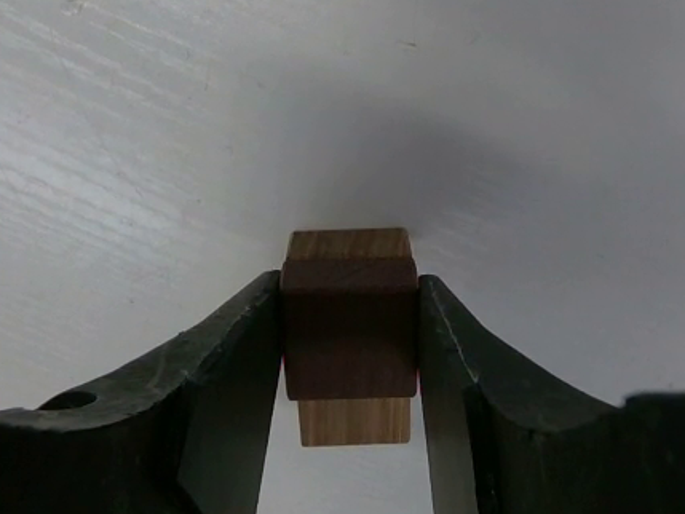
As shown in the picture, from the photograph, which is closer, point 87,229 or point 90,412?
point 90,412

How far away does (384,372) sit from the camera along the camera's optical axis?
0.144m

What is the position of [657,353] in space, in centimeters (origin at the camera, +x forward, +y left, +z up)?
(18.0, -9.2, -2.8)

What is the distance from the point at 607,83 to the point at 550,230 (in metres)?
0.040

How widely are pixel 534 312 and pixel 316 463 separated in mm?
82

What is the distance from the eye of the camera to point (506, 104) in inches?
5.72

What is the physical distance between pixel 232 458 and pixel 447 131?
0.089 meters

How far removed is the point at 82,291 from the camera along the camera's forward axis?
0.554 feet

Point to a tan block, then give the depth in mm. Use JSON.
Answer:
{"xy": [355, 423], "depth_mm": 166}

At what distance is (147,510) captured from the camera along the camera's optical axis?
0.065m

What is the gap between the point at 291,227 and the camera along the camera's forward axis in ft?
0.526

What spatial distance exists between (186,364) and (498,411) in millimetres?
45

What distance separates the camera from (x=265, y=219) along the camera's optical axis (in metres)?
0.159

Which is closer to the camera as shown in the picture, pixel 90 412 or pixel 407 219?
pixel 90 412

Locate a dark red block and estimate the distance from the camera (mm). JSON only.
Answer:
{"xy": [350, 337], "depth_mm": 139}

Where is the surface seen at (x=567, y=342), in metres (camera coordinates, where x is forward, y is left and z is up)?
(0.178, -0.064, -0.024)

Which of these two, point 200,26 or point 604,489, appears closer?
point 604,489

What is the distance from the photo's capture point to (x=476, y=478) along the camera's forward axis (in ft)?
0.207

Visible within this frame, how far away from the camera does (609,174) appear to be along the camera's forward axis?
154 millimetres
